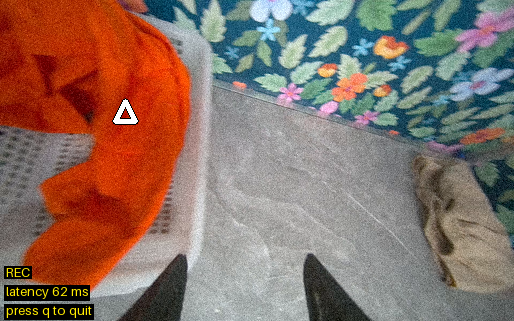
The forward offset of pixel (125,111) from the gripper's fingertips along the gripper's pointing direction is 7.1 inches.
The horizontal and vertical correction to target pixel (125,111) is 6.2 inches left and 1.5 inches up.
